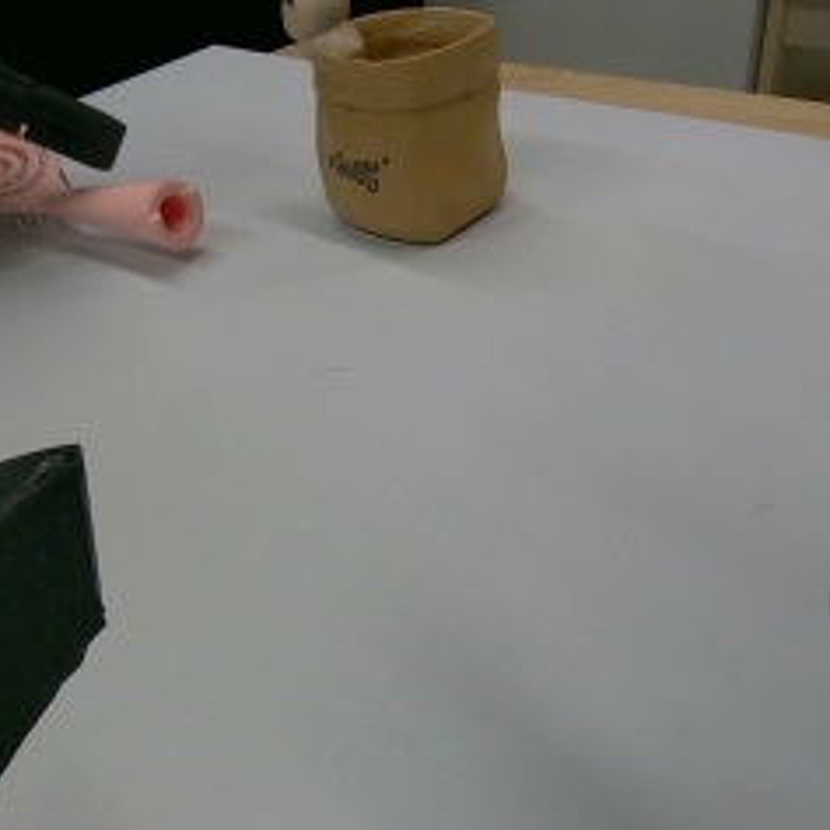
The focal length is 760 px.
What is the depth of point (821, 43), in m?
1.25
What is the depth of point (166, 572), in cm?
21.0
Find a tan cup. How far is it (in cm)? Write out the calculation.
Position in the image: (415, 166)
Edges: (316, 124), (499, 124)
Span in the image = 499 - 316 = 183 px
True span ≈ 7.6 cm
Depth = focal length × true span / span in the image = 760 × 7.6 / 183 = 31.6 cm
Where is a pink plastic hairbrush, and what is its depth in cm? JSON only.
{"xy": [1, 197], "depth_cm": 38.1}
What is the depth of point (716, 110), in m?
0.44
